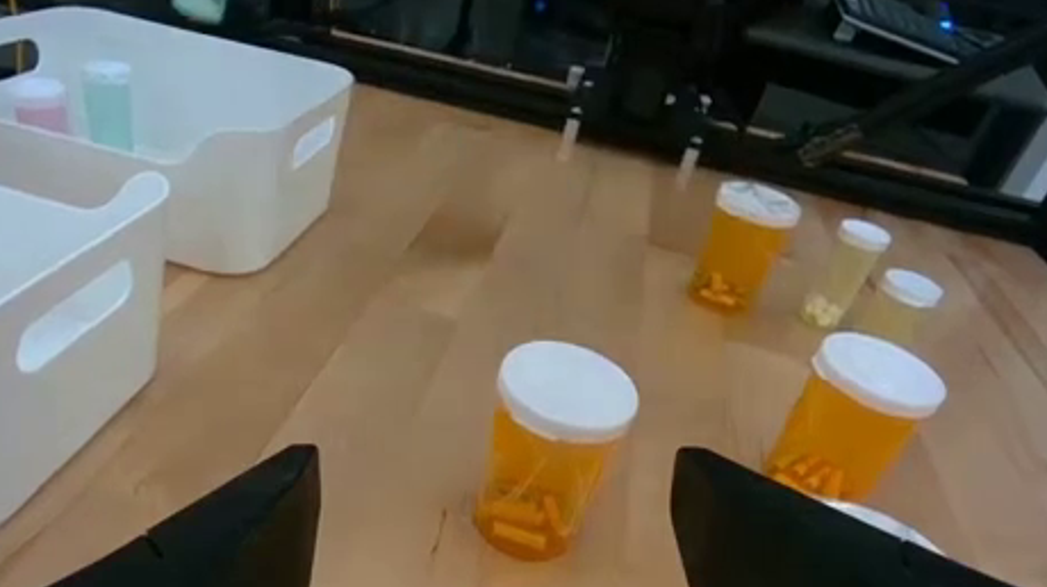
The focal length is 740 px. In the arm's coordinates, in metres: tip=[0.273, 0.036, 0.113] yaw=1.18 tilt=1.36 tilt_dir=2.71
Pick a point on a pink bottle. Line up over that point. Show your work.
Pink bottle: pixel (37, 101)
Spot straight below the gripper: below the image
Error right in the image ≈ -0.203 m
Error up in the image ≈ 0.303 m
Image right, in the arm's axes = (cos(yaw), sin(yaw)) = (cos(1.18), sin(1.18)) = (0.381, 0.925)
Image up, in the arm's axes = (-sin(yaw), cos(yaw)) = (-0.925, 0.381)
Move = error right × image right + error up × image up = -0.203 × (0.381, 0.925) + 0.303 × (-0.925, 0.381) = (-0.358, -0.072) m
New position = tip + move = (0.273, 0.036) + (-0.358, -0.072) = (-0.085, -0.036) m
Distance to move = √((-0.358)² + (-0.072)²) = 0.365 m
Lined up already (within 0.02 m)? 0.365 ≥ 0.02, so no
